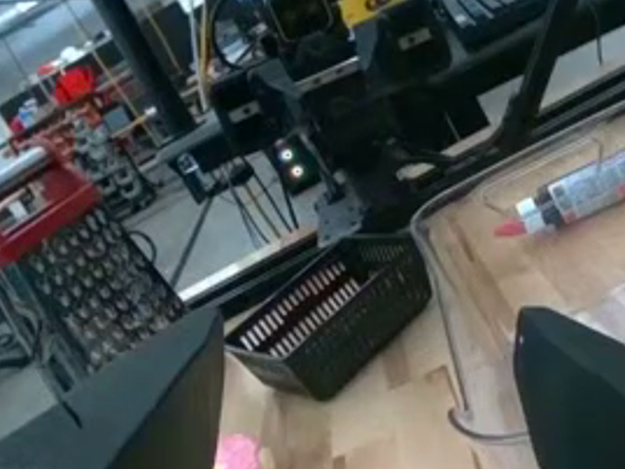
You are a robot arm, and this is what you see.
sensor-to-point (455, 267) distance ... 24.7 inches
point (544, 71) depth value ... 28.6 inches
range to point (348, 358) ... 21.7 inches
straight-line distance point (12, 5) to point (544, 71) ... 191.4 inches
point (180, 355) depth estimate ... 3.4 inches
